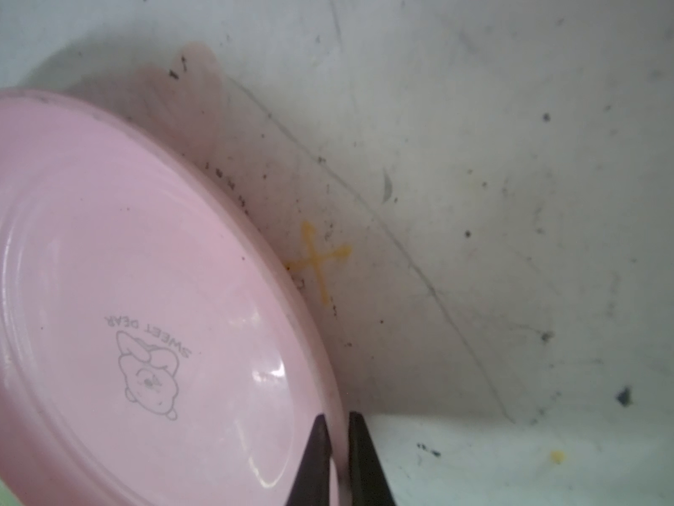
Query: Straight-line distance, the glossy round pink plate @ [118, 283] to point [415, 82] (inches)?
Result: Roughly 5.3 inches
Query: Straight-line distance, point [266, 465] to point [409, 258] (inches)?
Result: Roughly 4.2 inches
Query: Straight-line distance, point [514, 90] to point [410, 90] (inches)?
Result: Roughly 1.0 inches
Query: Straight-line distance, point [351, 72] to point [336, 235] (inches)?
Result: Roughly 1.7 inches
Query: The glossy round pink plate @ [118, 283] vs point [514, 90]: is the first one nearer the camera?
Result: No
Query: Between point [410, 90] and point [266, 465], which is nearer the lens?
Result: Point [410, 90]
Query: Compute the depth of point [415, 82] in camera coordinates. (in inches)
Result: Roughly 3.0 inches
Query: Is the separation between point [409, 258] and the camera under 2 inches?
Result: No
